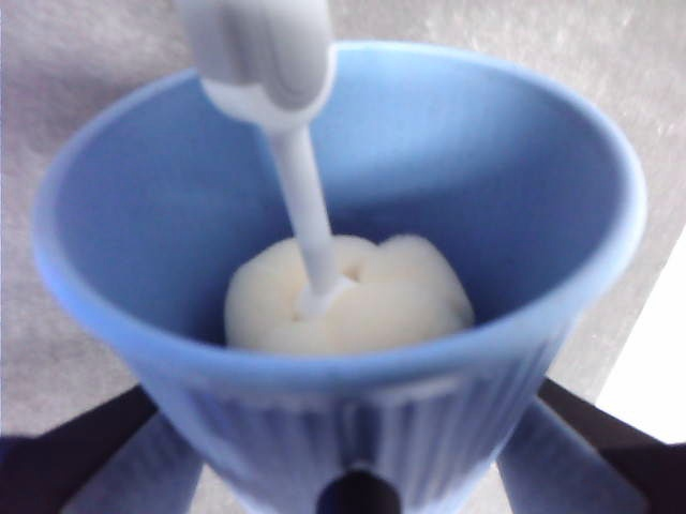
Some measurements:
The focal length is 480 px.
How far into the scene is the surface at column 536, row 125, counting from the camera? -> 8.5 centimetres, roughly.
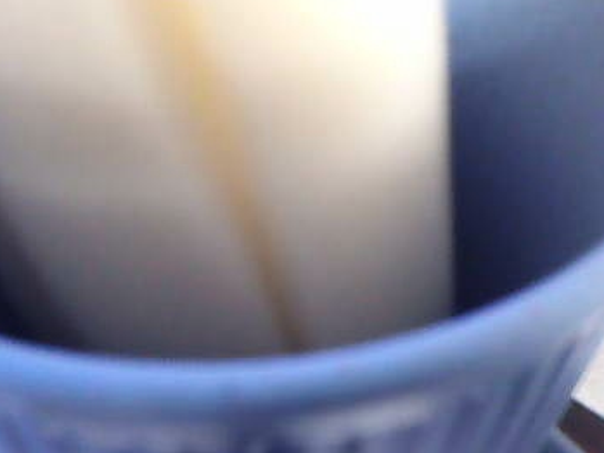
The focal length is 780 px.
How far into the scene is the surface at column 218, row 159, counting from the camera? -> 10.7 centimetres, roughly.
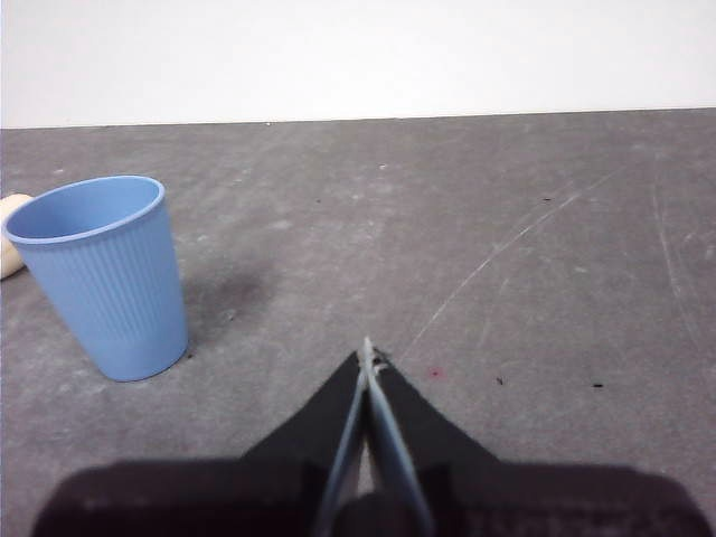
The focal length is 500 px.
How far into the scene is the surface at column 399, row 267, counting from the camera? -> 39.7 centimetres, roughly.
